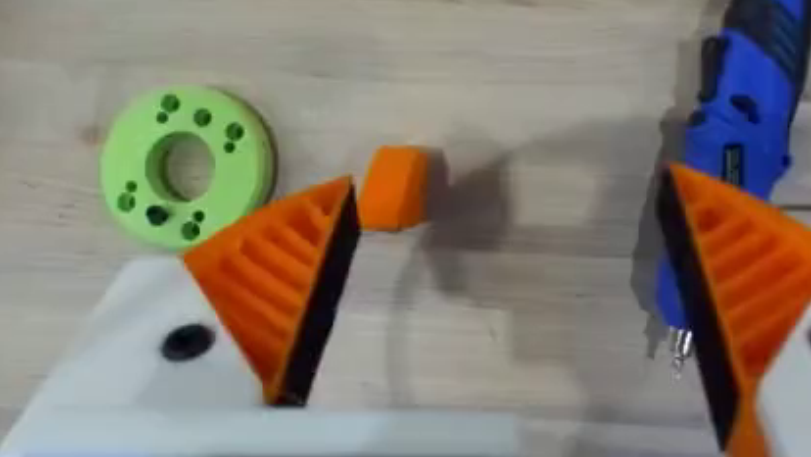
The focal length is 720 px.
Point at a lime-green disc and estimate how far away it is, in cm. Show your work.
Location: (175, 112)
Endpoints: (108, 206), (258, 117)
Size in pixels = √((258 − 108)² + (206 − 117)²) = 174 px
Physical size ≈ 9.2 cm
Depth = focal length × physical size ÷ size in pixels = 720 × 9.2 ÷ 174 = 38.1 cm
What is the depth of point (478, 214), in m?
0.397
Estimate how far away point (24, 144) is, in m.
0.406
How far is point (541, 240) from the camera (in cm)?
39.5
